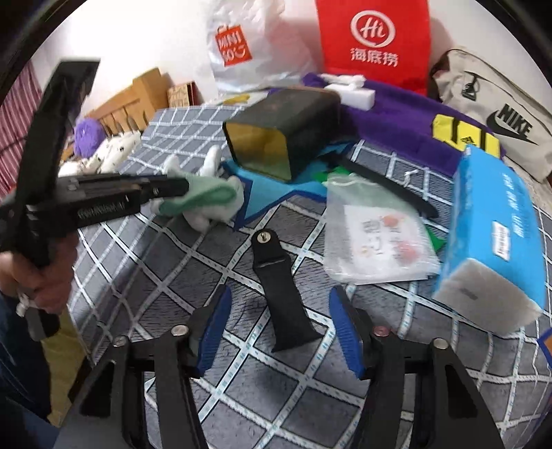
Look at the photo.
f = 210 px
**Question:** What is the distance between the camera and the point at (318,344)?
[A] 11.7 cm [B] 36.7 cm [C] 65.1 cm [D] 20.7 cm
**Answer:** [A]

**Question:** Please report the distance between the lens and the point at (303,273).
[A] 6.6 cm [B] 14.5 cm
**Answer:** [B]

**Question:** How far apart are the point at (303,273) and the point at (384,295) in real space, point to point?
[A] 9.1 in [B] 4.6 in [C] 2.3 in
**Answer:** [C]

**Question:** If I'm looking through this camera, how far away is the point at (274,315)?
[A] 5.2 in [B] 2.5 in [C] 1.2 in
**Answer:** [A]

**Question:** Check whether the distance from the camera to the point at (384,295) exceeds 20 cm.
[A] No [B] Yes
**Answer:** [A]

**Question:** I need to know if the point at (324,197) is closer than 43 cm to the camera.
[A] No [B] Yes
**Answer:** [B]

